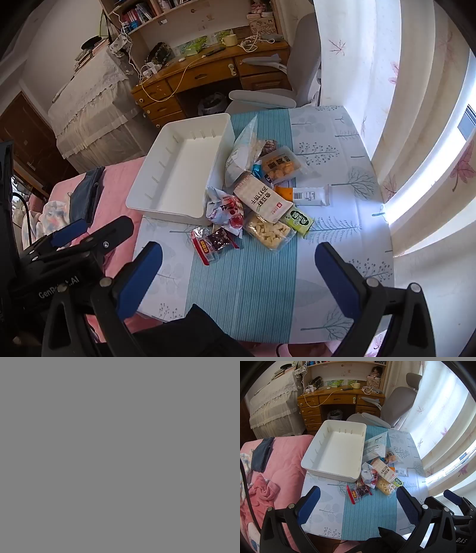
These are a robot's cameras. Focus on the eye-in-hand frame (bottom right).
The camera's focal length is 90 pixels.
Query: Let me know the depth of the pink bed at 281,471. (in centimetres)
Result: Close to 50 cm.
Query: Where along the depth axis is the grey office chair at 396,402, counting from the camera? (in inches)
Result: I'd say 25 in.
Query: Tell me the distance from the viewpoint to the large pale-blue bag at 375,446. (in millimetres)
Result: Its depth is about 367 mm.
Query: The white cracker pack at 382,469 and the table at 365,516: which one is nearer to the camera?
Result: Pretty sure it's the table.
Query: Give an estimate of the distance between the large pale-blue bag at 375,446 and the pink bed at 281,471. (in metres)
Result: About 0.67 m.
